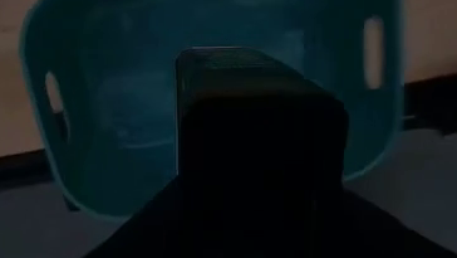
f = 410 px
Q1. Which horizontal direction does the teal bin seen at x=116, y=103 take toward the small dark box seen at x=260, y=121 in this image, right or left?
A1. Right.

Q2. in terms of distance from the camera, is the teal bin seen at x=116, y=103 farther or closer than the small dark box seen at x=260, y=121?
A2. Farther.

